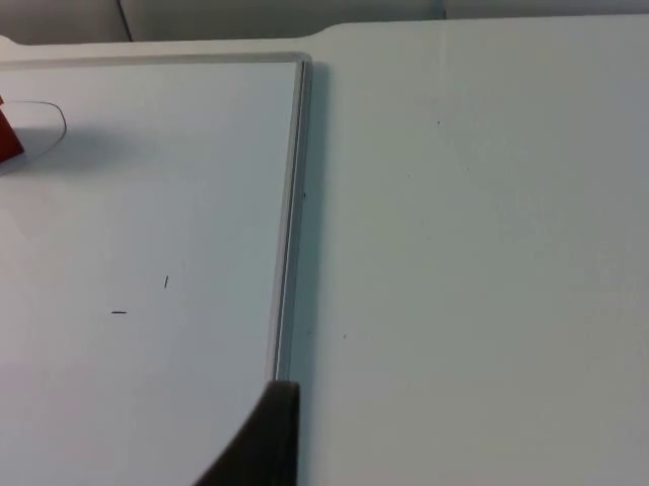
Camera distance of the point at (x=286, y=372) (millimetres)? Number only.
426
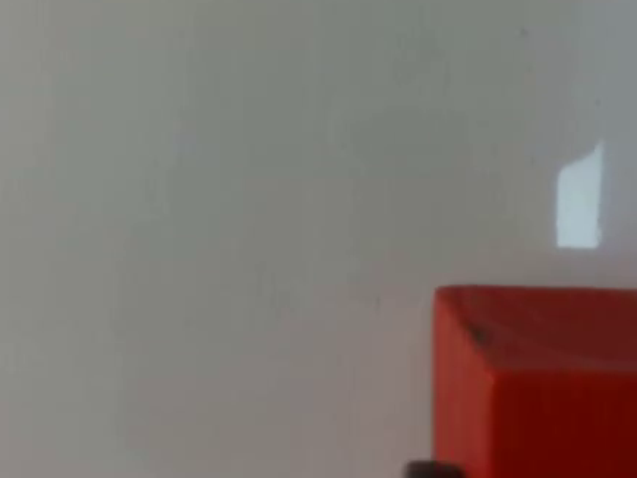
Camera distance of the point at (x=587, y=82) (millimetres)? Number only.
144
